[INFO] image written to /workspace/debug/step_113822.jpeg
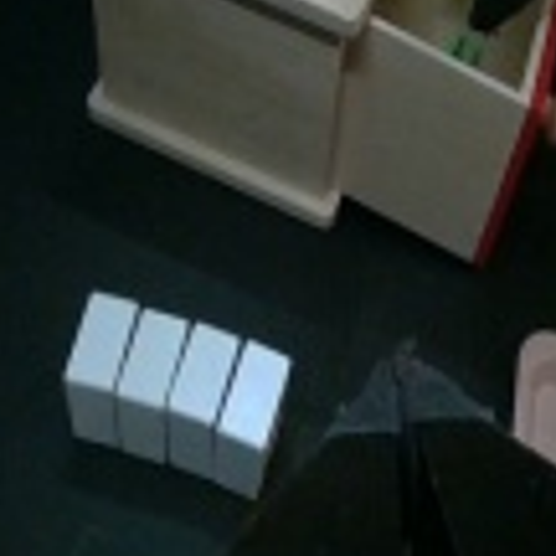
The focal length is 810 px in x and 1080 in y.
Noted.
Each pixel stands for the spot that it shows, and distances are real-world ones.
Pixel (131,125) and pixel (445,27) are 189 mm apart.
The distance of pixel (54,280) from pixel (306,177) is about 132 mm.
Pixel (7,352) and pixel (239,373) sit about 115 mm from each other.
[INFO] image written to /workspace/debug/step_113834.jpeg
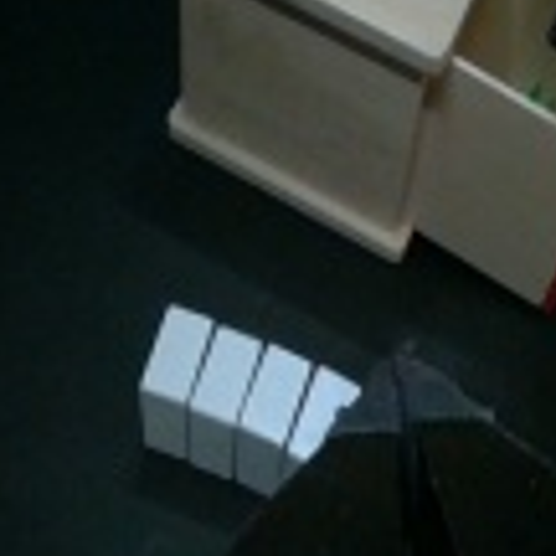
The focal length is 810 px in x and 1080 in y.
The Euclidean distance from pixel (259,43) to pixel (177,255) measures 93 mm.
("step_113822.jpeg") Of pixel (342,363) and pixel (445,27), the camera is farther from pixel (445,27).
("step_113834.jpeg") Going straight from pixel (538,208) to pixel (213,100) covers 178 mm.
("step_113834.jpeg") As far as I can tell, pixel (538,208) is 389 mm from the camera.
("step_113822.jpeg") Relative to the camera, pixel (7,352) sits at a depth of 388 mm.
